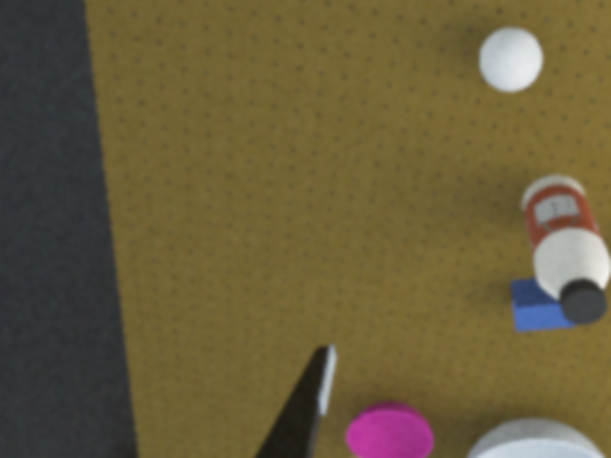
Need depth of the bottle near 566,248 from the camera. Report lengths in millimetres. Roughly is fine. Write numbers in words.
Three hundred seventy-six millimetres.
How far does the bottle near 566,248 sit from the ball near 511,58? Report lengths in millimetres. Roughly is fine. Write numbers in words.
One hundred thirty-four millimetres.
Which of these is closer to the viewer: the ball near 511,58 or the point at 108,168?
The ball near 511,58.
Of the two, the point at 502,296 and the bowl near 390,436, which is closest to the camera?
The point at 502,296.
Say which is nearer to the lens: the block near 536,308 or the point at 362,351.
The block near 536,308.
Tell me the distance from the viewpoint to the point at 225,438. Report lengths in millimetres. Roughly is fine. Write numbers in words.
Seven hundred nineteen millimetres.
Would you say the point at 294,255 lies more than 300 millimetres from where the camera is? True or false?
True.
